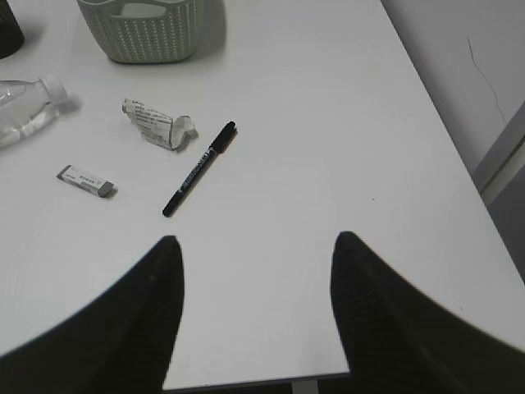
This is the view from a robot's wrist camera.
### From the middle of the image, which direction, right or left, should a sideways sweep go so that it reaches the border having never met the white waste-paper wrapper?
right

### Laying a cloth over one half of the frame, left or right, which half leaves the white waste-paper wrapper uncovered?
right

